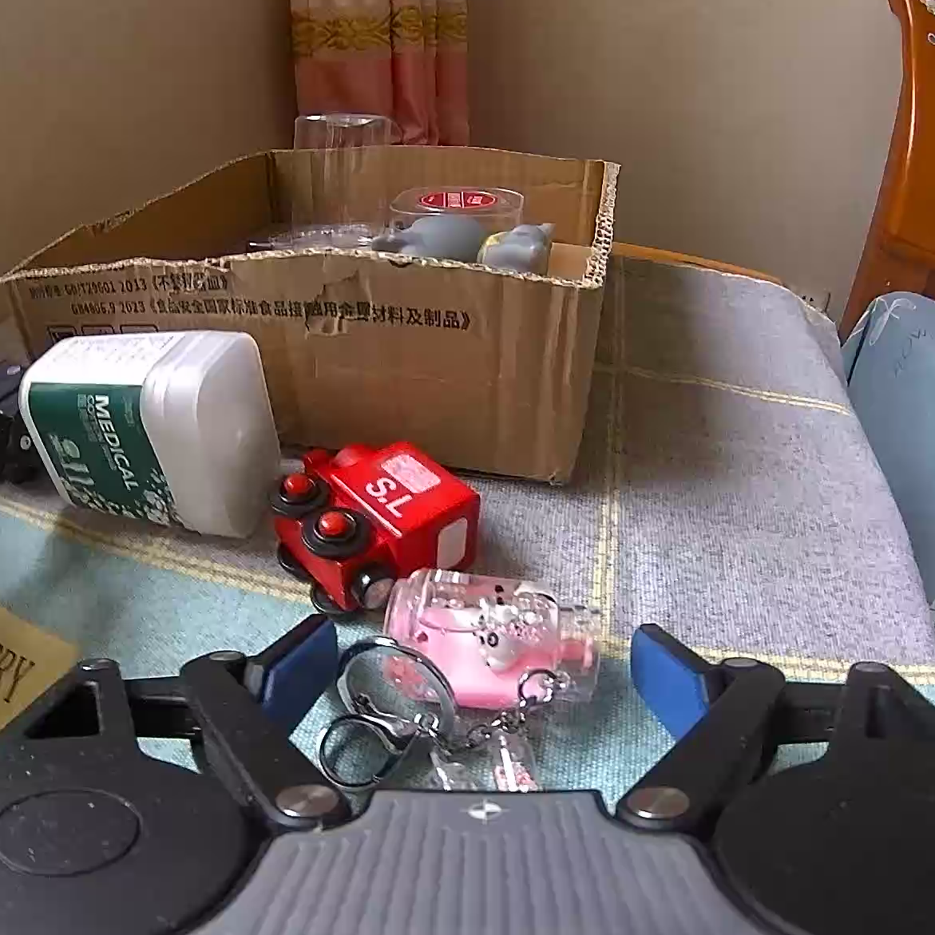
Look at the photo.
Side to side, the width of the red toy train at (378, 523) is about 6.4 centimetres.
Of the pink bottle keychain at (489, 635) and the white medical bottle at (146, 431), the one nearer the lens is the pink bottle keychain.
